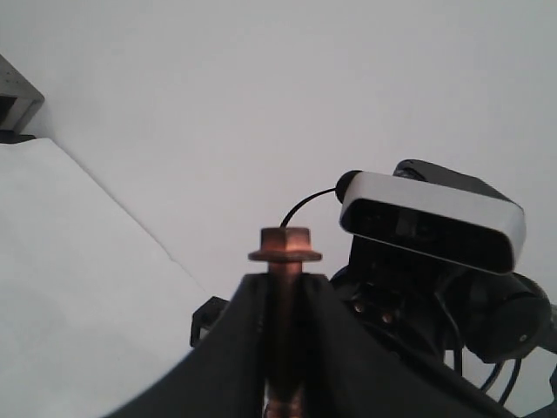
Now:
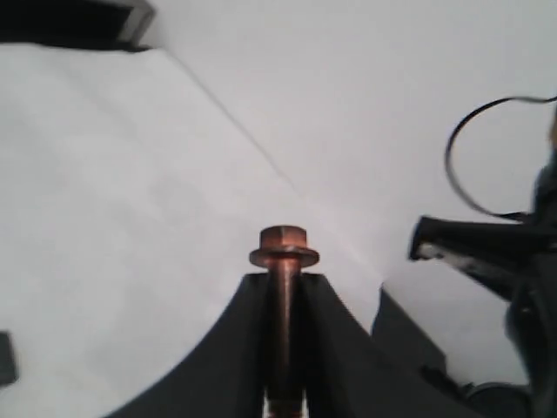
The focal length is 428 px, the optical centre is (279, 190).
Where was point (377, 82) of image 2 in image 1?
[260, 166]
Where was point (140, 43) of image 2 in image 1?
[24, 130]
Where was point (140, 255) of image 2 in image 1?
[5, 365]
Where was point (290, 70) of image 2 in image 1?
[179, 156]
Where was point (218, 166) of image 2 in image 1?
[105, 255]
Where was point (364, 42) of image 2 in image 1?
[246, 131]
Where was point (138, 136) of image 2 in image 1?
[13, 231]
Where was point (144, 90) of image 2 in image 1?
[23, 181]
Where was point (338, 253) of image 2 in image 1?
hidden
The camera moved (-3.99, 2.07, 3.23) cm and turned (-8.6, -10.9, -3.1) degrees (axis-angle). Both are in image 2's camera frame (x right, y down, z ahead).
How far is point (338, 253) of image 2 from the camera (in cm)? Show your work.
In image 1: hidden, so can't triangulate
Depth by eye: about 69.4 cm
